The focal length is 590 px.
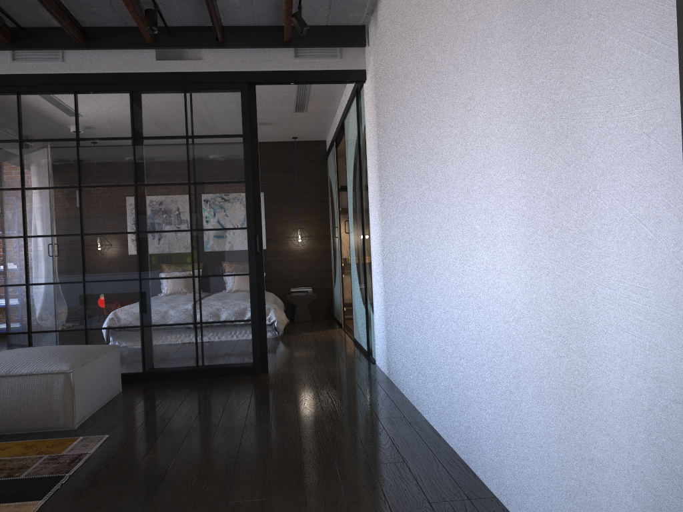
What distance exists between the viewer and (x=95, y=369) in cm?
377

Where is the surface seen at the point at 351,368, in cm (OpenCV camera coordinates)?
(9, 90, 488)

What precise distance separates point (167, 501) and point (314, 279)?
6795 millimetres

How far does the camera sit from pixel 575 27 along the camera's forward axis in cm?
148

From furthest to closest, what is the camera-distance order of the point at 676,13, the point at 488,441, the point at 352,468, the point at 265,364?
the point at 265,364
the point at 352,468
the point at 488,441
the point at 676,13

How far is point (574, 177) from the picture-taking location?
4.98ft

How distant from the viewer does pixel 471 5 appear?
2232 millimetres

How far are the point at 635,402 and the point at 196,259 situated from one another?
3.91 meters

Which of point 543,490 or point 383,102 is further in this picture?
point 383,102

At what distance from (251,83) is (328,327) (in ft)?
12.6

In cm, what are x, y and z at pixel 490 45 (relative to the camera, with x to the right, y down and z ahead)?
(52, -75, 206)

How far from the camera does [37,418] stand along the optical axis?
3355mm

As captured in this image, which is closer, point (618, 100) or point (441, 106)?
point (618, 100)

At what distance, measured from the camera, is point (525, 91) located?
1.79 m

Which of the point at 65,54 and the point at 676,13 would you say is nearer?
the point at 676,13

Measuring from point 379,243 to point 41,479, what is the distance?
2.77m

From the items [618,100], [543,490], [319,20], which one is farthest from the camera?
[319,20]

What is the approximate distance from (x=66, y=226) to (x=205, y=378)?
1.62 metres

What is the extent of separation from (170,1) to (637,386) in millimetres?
3905

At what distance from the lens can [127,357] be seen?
4.70m

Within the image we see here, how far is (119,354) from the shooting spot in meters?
4.38

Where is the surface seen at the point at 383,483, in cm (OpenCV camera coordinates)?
(17, 90, 239)

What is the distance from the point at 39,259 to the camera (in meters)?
4.63
